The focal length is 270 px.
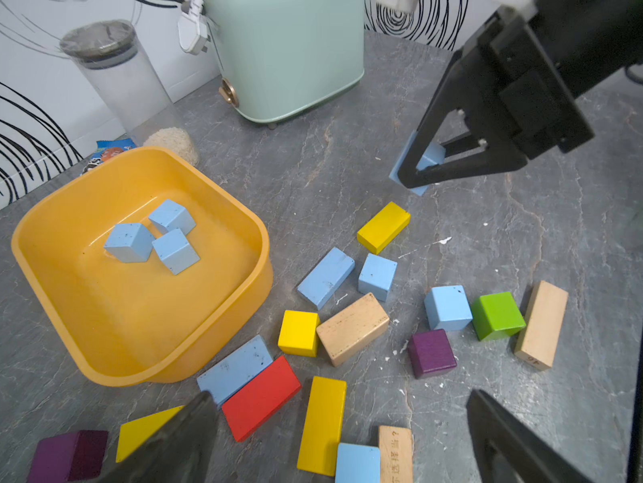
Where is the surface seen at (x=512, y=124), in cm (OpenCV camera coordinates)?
(10.3, -5.9, 13.7)

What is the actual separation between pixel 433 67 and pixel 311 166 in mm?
330

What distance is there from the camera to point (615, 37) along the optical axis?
0.11 m

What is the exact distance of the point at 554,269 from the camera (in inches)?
10.53

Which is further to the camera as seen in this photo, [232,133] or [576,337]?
[232,133]

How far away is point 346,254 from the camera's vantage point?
0.30 meters

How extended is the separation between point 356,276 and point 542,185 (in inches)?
10.62

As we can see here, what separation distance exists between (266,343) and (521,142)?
24.7 cm

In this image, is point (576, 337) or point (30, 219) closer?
point (576, 337)

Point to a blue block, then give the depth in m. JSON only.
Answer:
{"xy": [357, 462], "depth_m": 0.181}

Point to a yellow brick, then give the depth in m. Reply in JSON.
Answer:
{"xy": [322, 422], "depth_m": 0.210}

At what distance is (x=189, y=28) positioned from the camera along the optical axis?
331 mm

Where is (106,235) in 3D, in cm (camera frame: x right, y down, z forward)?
(-25.9, -0.7, 34.7)

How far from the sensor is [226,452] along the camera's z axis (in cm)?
22.0

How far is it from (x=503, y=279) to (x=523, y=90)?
0.20 meters

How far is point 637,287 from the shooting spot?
0.809 feet

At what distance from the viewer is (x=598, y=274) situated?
0.848 feet

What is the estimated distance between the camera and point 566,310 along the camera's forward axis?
24.4 centimetres

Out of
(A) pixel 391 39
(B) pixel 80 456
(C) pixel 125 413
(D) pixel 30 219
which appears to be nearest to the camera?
(B) pixel 80 456
